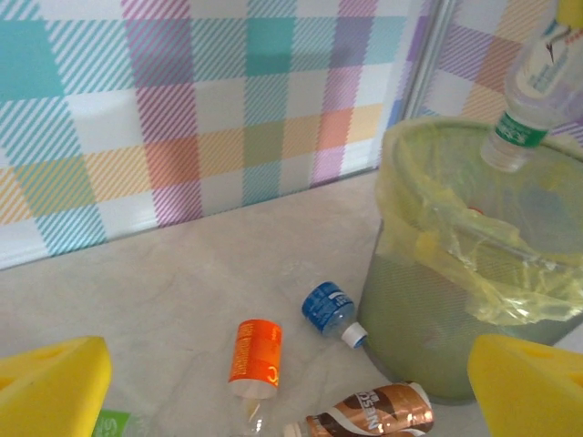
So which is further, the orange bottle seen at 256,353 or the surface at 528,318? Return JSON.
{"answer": "orange bottle seen at 256,353"}

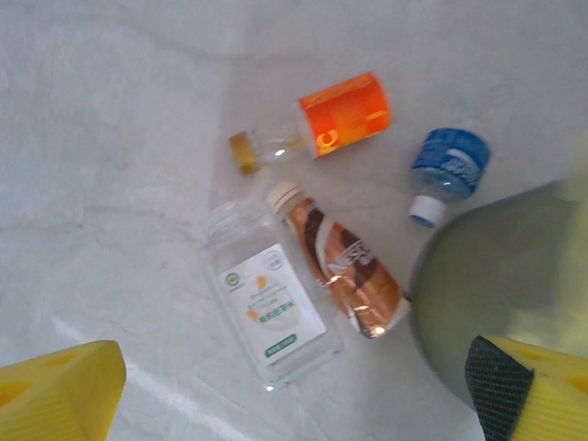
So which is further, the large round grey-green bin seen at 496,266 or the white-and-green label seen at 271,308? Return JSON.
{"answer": "white-and-green label"}

